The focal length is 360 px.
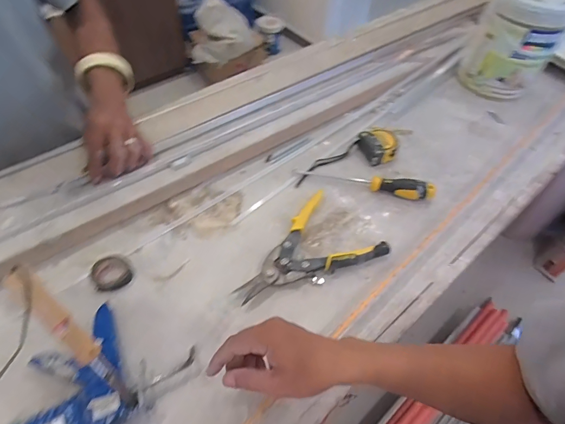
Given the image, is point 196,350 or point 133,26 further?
point 133,26

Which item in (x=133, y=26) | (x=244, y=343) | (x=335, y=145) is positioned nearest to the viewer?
(x=244, y=343)

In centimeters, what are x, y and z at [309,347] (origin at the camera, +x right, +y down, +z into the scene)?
(2.7, 13.5, 35.8)

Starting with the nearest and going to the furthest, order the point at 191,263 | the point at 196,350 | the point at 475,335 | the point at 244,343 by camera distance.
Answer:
1. the point at 244,343
2. the point at 196,350
3. the point at 191,263
4. the point at 475,335

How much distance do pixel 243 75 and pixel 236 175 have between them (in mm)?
276

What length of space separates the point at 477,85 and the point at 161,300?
781 millimetres

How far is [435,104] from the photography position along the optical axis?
783 millimetres

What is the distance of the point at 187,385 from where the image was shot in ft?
1.416

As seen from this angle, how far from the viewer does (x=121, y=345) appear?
0.448 metres

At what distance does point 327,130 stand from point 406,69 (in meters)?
0.276

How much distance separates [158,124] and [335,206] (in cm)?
35.6

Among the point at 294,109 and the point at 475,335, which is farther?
the point at 475,335

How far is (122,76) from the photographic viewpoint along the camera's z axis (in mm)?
640

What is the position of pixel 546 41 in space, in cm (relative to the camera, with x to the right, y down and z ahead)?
(52.2, -33.7, 70.6)

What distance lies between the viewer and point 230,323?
0.479 meters

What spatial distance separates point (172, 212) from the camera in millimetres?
580

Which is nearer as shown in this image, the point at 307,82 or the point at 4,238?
the point at 4,238

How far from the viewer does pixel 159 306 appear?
48.7 cm

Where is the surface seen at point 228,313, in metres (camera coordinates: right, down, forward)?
(-0.074, 0.138, 0.488)

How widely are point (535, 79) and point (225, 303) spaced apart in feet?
2.647

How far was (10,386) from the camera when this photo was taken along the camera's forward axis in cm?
42.1

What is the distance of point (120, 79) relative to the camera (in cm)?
63.4

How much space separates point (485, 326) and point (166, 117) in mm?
1226
